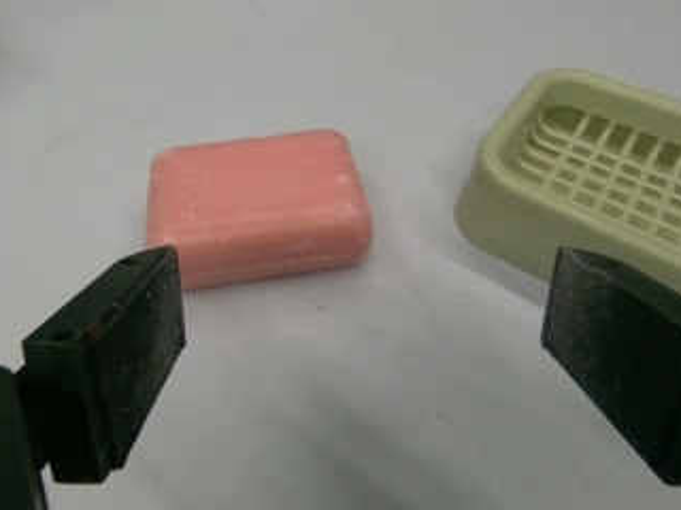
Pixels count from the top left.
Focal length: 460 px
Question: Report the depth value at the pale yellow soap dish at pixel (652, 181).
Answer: 18.6 centimeters

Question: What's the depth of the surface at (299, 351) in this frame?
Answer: 15.6 centimeters

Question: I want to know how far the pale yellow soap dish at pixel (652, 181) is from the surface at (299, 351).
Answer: 15.4 centimeters

